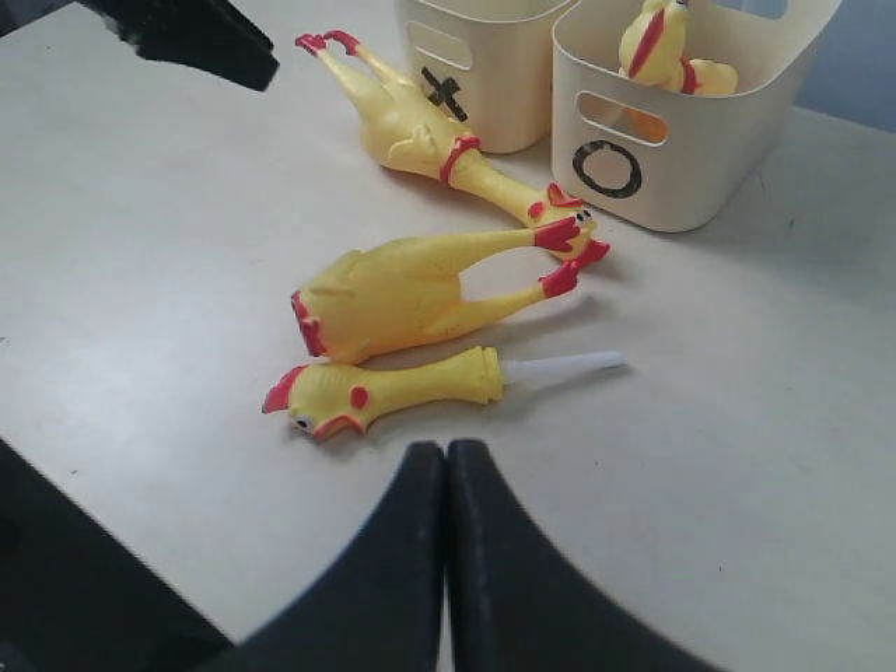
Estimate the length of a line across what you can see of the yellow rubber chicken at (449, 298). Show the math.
Actual span ≈ 8.0 cm
Endpoints: (433, 235), (459, 334)
Span in pixels = √((459 − 433)² + (334 − 235)²) = 102 px
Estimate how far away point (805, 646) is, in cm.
38.7
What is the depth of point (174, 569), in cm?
43.5
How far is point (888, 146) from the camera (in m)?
0.67
